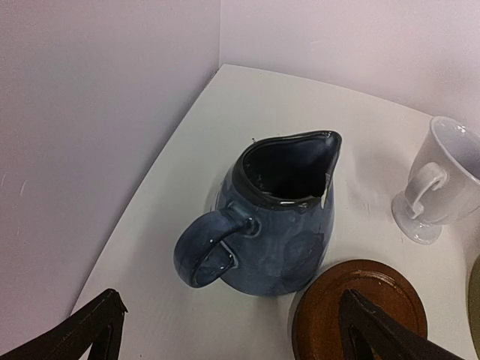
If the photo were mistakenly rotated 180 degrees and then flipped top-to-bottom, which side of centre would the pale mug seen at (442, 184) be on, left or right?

Left.

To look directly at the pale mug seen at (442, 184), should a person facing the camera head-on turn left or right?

Left.

